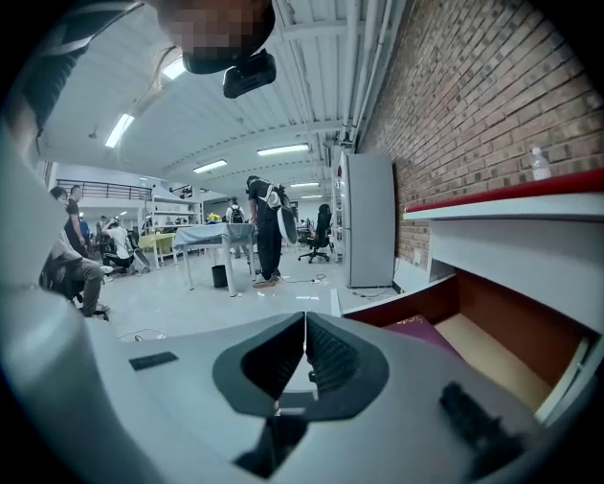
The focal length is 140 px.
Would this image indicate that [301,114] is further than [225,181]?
No

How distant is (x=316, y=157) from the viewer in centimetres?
370.8

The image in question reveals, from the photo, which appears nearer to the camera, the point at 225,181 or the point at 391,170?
the point at 391,170

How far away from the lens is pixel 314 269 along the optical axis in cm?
236.3

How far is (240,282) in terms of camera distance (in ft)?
6.180

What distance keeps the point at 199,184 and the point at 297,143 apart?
3430 millimetres

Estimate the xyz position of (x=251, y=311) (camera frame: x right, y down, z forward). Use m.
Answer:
(-0.457, 0.617, 1.187)

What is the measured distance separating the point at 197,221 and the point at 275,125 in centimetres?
371.5

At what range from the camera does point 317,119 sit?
241.9 cm

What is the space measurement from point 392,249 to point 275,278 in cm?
147.0

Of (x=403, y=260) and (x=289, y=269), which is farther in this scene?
(x=289, y=269)

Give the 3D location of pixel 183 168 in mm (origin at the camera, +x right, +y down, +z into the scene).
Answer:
(-3618, -2228, 3394)

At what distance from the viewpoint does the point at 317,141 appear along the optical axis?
10.552 ft

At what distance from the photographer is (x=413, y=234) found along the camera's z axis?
44.23 inches

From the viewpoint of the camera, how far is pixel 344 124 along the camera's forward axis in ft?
6.686

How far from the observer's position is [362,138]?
97.15 inches

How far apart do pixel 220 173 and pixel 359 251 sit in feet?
15.752
